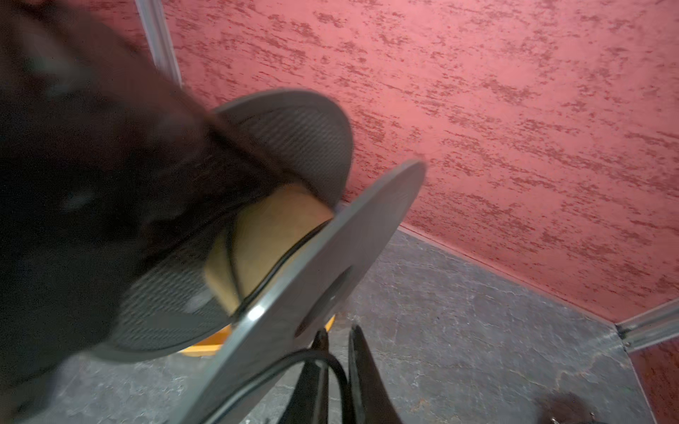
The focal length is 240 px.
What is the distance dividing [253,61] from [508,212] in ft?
1.991

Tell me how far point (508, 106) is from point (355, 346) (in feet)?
1.442

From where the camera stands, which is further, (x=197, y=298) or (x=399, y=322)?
(x=399, y=322)

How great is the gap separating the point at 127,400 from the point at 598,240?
0.774m

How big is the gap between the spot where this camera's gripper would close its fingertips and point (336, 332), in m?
0.336

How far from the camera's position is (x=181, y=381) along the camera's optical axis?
0.324m

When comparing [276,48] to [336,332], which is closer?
[336,332]

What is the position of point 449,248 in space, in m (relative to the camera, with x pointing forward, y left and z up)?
(0.570, -0.272, -0.096)

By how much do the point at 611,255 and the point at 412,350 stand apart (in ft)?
1.340

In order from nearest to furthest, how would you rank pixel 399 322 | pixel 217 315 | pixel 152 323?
pixel 152 323
pixel 217 315
pixel 399 322

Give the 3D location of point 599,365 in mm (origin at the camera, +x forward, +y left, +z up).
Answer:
(427, -474, -268)

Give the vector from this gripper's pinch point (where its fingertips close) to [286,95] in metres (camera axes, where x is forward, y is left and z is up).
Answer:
(0.018, 0.022, 0.099)

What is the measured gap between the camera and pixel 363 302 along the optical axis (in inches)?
17.28

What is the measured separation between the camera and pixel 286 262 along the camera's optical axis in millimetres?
121

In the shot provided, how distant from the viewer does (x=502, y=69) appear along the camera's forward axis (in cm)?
35.2

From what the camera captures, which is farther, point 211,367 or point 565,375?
point 565,375

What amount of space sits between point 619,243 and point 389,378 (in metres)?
0.464

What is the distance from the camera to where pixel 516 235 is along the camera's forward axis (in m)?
0.492

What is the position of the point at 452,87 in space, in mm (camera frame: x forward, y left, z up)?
(392, -192, 182)

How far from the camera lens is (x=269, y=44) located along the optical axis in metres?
0.483

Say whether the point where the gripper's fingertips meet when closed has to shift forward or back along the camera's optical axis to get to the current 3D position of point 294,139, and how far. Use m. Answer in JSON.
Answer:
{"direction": "forward", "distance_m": 0.039}

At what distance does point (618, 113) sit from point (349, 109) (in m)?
0.400

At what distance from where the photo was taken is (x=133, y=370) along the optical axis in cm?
32.3

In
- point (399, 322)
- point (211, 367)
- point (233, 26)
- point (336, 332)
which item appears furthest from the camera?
point (233, 26)

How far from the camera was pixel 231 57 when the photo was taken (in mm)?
539

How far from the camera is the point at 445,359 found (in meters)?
0.395

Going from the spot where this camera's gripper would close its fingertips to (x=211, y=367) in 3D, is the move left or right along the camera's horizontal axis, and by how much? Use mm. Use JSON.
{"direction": "left", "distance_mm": 32}
